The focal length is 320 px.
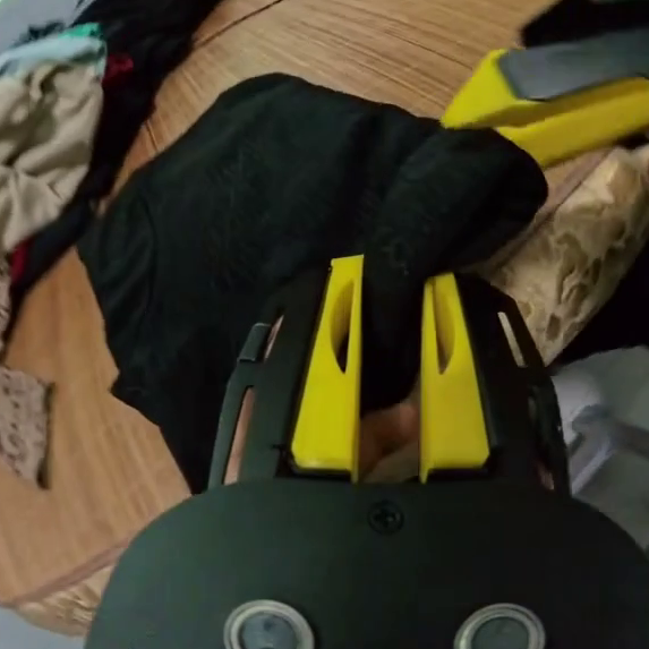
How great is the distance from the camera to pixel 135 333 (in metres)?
0.273

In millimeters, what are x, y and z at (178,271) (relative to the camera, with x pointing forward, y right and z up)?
(264, -128, 42)

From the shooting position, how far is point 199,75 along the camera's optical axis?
456 millimetres

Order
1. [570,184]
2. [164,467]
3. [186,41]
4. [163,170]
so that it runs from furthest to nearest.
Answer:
[186,41], [163,170], [164,467], [570,184]

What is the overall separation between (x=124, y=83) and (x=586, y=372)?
1185 mm

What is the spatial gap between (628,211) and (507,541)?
0.315m

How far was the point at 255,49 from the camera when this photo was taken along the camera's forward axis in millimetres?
427

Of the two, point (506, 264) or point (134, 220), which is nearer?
point (506, 264)

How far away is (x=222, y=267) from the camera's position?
24.9 centimetres

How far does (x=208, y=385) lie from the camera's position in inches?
9.18

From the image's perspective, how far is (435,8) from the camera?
0.327 metres

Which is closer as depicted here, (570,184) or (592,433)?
(570,184)

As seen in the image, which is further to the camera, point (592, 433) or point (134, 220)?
point (592, 433)

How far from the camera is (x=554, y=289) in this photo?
0.202 meters

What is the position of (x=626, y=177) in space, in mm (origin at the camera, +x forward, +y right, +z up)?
(186, 280, 128)

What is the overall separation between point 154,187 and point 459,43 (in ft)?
1.389

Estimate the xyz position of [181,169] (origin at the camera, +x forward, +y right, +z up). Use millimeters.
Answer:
(299, -158, 155)

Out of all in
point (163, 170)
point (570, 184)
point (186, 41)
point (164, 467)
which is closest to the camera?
point (570, 184)

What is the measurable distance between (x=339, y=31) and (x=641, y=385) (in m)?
1.048

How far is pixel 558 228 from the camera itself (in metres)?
0.199

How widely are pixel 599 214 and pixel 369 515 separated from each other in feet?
0.957

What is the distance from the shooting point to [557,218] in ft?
0.656

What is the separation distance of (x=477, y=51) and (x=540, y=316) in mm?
350
